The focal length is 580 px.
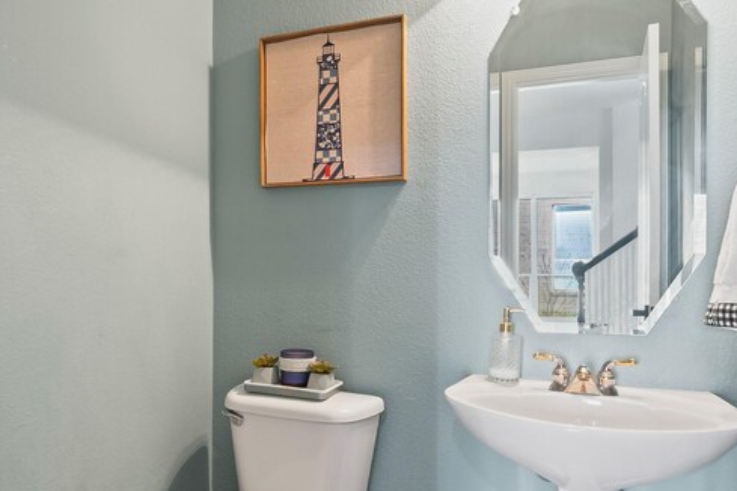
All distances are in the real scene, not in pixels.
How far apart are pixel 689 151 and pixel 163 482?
1646mm

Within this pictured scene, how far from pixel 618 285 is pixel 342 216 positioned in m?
0.77

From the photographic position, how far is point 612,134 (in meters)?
1.54

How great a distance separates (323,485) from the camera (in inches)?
59.4

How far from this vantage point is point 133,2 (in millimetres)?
1528

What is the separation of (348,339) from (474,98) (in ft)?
2.53

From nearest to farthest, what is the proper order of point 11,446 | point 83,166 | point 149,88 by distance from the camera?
point 11,446, point 83,166, point 149,88

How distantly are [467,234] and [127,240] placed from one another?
916 mm

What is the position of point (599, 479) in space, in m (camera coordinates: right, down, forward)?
(0.47, 0.48, 1.20)

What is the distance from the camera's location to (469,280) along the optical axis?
5.31 ft

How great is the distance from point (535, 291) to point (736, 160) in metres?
0.55

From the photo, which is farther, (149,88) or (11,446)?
(149,88)

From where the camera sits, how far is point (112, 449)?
55.5 inches

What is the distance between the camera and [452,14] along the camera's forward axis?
5.46ft

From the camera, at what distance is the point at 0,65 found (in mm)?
1156

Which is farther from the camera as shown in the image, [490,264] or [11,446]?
[490,264]

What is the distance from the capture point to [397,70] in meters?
1.70

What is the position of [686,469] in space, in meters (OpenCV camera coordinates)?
(0.62, 0.44, 1.17)

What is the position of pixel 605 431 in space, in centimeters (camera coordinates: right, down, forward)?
(46, 36, 115)

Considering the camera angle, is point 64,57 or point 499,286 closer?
point 64,57

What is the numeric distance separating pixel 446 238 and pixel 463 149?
25 centimetres

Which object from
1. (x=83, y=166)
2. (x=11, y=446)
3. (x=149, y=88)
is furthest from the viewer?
(x=149, y=88)

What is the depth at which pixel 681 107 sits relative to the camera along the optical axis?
4.93 feet
